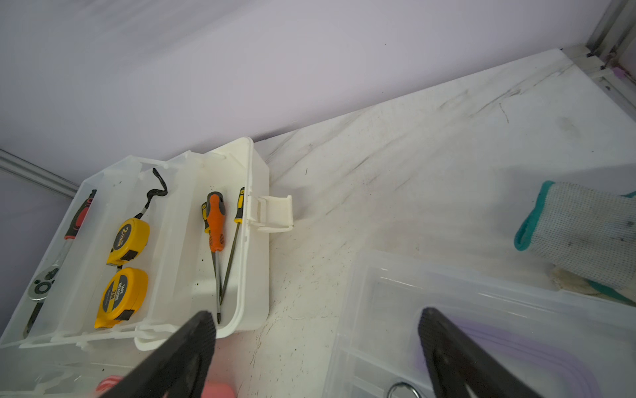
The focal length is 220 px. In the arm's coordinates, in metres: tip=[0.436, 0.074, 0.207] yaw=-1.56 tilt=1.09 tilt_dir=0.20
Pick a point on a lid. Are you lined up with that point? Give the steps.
Lid: pixel (561, 337)
Spot straight below the gripper: (374, 344)
Offset right in the picture ≈ 0.164 m
Offset up in the picture ≈ 0.003 m
Picture right, in the arm's axes = (cos(yaw), sin(yaw)) = (cos(-1.56), sin(-1.56)) = (0.011, -1.000)
Picture up, in the arm's axes = (-sin(yaw), cos(yaw)) = (1.000, 0.011)
Move = offset right * picture right + offset up * picture up = 0.164 * (0.011, -1.000) + 0.003 * (1.000, 0.011) = (0.005, -0.164) m
Target = tip + move = (0.436, 0.074) + (0.005, -0.164) = (0.441, -0.090) m
Length of the move = sqrt(0.005^2 + (-0.164)^2) = 0.164 m
Lined up (within 0.02 m)? 0.164 >= 0.02, so no
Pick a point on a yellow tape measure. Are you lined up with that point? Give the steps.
Yellow tape measure: pixel (124, 293)
Spot straight below the gripper: (374, 344)
Offset right in the picture ≈ -0.300 m
Offset up in the picture ≈ 0.049 m
Picture right, in the arm's axes = (cos(yaw), sin(yaw)) = (cos(-1.56), sin(-1.56)) = (0.011, -1.000)
Picture up, in the arm's axes = (-sin(yaw), cos(yaw)) = (1.000, 0.011)
Move = offset right * picture right + offset up * picture up = -0.300 * (0.011, -1.000) + 0.049 * (1.000, 0.011) = (0.046, 0.301) m
Target = tip + move = (0.436, 0.074) + (0.046, 0.301) = (0.482, 0.375) m
Length of the move = sqrt(0.046^2 + 0.301^2) = 0.304 m
Lined up (within 0.02 m)? 0.304 >= 0.02, so no
